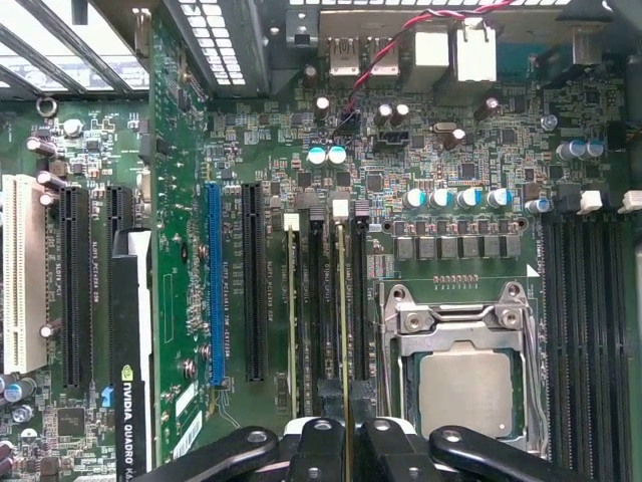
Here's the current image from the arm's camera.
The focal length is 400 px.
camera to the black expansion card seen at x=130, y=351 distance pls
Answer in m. Roughly 0.116 m from the viewpoint.
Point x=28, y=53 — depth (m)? 0.148 m or so.
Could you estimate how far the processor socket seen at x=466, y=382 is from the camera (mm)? The depth is 183 mm.
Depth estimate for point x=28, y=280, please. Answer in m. About 0.171 m from the camera.
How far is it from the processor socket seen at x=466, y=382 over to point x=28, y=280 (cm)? I'd say 20.1 cm.
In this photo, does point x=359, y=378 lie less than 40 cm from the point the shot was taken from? yes
